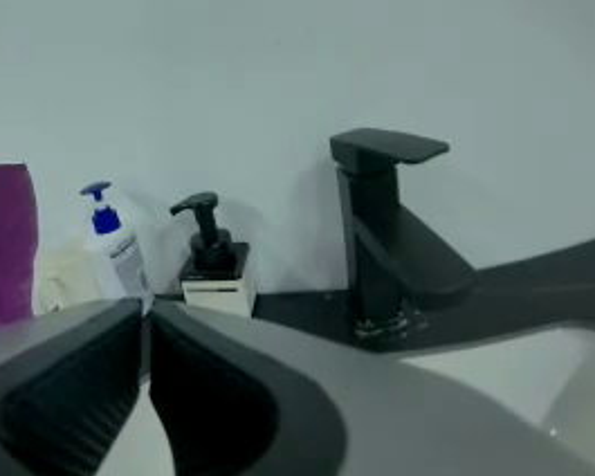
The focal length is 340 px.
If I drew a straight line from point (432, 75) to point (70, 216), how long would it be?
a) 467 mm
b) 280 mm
a)

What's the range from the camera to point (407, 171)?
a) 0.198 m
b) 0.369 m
b)

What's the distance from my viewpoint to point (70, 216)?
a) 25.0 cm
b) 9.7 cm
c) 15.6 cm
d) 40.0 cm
d)

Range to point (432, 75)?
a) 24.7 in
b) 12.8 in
b)

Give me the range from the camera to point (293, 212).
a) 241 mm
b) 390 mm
b)

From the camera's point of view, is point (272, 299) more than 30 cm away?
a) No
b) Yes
b)

